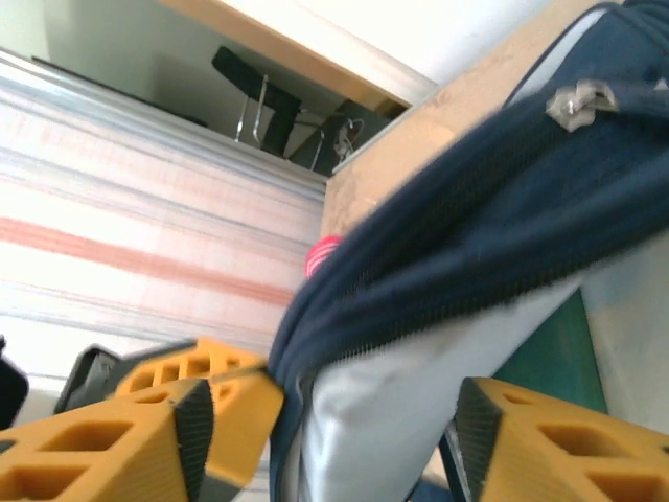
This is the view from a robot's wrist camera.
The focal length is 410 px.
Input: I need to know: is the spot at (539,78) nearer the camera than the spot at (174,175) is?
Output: yes
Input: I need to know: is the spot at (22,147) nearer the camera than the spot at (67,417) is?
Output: no
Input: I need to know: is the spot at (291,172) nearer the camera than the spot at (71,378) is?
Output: no
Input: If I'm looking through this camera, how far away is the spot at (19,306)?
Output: 577 mm
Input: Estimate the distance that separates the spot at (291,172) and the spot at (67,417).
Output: 788 mm
